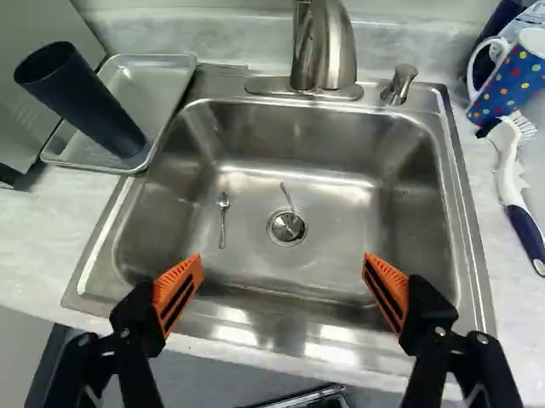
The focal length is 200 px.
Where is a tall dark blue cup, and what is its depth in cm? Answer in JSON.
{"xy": [55, 74], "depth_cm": 24.3}
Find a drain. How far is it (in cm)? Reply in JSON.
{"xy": [286, 229], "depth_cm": 56.5}
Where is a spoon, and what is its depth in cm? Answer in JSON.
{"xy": [224, 203], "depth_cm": 57.9}
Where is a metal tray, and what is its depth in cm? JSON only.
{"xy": [148, 84], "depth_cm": 48.6}
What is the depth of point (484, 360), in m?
0.09
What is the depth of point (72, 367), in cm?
8.7
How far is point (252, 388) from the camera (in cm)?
95.5
